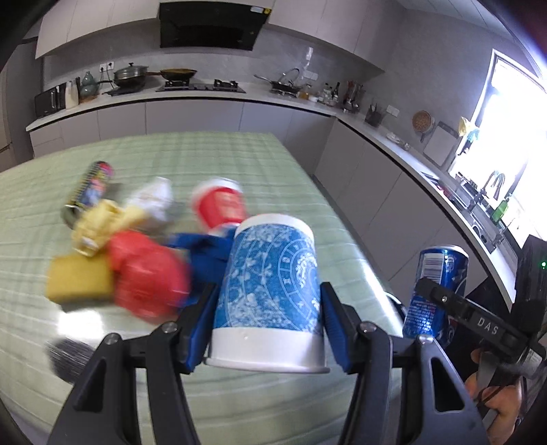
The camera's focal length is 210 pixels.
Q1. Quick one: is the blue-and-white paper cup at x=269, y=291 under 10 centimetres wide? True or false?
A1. True.

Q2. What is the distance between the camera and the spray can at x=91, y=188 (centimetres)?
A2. 24.0

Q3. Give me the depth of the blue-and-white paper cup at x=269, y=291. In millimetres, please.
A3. 91

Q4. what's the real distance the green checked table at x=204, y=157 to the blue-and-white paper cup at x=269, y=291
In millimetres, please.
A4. 425

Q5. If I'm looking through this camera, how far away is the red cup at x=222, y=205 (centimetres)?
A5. 25.2

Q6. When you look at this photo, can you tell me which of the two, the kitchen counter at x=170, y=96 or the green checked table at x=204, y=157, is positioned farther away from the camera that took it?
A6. kitchen counter

